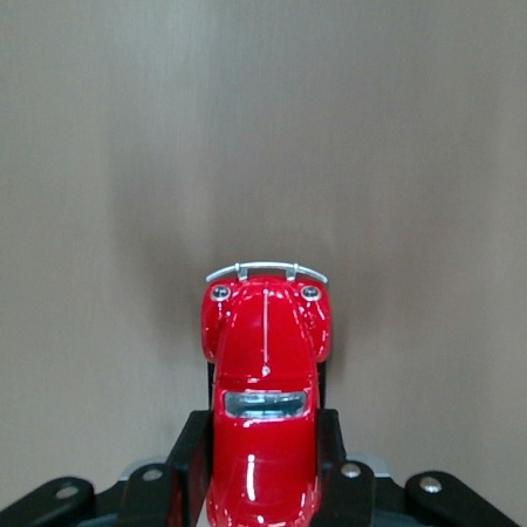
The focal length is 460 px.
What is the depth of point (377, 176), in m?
0.165
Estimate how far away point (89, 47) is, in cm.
15.1
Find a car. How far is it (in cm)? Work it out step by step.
Pixel: (264, 316)
Edges: (210, 401), (322, 401)
Size in pixels = 322 − 210 = 112 px
True size ≈ 3.5 cm
Depth = focal length × true size ÷ size in pixels = 460 × 3.5 ÷ 112 = 14.4 cm
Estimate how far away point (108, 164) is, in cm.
15.7
